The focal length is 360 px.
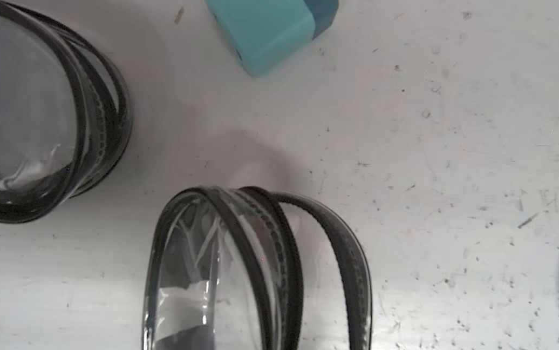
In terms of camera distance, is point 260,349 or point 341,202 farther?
point 341,202

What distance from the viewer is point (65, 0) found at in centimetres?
17.0

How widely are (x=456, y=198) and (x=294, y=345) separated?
11.7 cm

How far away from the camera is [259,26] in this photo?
147 millimetres

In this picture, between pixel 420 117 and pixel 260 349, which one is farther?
pixel 420 117

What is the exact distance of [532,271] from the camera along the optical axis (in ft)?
0.578

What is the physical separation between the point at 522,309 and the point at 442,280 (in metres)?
0.040

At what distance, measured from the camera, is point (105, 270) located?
0.552 ft

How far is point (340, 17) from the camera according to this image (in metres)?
0.175

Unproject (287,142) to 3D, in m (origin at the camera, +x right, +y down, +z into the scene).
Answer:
(0.003, -0.014, 0.172)

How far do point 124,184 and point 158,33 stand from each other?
0.069 m

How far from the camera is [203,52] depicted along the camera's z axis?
0.564 feet

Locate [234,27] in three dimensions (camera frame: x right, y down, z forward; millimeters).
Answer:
(-18, -56, 147)

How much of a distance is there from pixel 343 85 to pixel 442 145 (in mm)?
54

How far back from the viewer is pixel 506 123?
177mm

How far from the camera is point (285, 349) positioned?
91mm

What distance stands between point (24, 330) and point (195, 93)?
0.132 meters

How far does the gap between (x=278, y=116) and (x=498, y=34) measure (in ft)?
0.365

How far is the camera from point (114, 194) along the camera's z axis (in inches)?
6.65

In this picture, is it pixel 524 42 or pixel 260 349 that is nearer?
pixel 260 349

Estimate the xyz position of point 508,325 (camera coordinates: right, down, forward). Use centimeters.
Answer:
(10.7, 6.6, 17.5)
